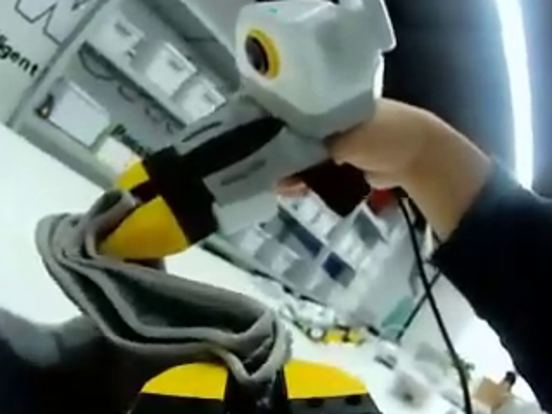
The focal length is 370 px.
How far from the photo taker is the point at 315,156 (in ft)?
0.74

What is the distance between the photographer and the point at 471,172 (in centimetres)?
26.8

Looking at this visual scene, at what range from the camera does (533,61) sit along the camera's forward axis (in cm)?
196.1

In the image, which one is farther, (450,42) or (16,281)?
(450,42)

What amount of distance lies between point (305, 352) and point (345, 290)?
4500 mm

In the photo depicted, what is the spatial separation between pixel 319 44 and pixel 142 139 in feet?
9.84

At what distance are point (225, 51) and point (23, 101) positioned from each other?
155.3cm

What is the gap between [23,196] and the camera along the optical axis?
0.48 meters

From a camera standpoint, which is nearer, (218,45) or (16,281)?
(16,281)

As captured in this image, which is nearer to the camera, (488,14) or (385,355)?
(385,355)

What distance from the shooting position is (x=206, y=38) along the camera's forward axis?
242.3 cm

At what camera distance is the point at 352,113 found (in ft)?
0.70

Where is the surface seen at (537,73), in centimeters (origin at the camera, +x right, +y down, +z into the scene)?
(192.0, -93.6, 203.1)

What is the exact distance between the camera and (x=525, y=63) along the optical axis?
1.76m

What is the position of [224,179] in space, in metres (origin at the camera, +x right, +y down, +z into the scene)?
(-0.030, -0.016, 0.214)

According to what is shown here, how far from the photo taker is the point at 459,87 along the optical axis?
281.2cm

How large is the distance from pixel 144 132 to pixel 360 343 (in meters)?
2.39

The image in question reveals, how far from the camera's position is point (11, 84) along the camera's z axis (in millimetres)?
2033

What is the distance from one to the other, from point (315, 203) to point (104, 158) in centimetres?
205.8

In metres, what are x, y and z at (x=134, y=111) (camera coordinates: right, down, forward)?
(-1.148, -0.775, 2.757)

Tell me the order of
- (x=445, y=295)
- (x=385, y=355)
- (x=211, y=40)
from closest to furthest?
(x=385, y=355), (x=211, y=40), (x=445, y=295)

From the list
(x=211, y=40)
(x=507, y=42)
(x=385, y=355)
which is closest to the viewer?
(x=385, y=355)

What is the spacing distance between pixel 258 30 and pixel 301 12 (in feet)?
0.09
